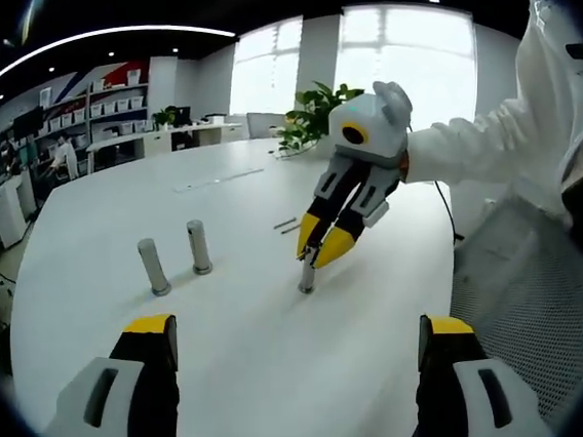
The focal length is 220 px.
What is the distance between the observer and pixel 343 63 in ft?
7.237

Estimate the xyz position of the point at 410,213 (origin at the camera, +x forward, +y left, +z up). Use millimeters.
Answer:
(476, -290, 13)

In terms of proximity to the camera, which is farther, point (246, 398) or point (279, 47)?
point (279, 47)

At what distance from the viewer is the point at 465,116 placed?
61.42 inches

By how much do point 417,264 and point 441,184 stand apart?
2.634 ft

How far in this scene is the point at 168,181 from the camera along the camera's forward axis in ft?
1.788

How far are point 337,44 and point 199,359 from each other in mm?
3187

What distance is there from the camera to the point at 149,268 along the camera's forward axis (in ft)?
0.616

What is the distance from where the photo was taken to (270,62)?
2.917m

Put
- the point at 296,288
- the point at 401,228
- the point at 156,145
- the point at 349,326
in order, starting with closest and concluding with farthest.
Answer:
the point at 349,326 < the point at 296,288 < the point at 401,228 < the point at 156,145

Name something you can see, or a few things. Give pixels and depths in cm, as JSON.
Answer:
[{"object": "held pin", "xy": [308, 277], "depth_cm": 23.2}]

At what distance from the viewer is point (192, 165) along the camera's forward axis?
0.701 metres

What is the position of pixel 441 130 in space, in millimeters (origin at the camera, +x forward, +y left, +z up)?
(224, -202, 120)

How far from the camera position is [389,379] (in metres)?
0.140

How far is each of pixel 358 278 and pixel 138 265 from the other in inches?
11.84

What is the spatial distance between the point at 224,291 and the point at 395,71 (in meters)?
2.749

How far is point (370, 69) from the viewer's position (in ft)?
6.726

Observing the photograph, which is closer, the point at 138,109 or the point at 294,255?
the point at 294,255
